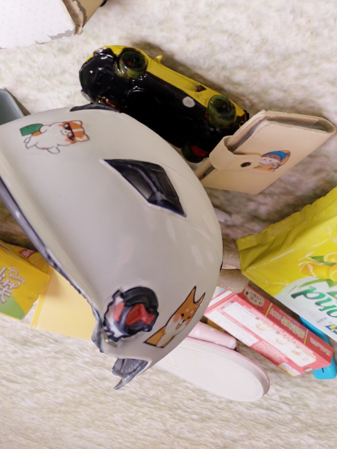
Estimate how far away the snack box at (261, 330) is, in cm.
78.9
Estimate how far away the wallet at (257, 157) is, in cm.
56.6
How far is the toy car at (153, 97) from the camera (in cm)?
56.1
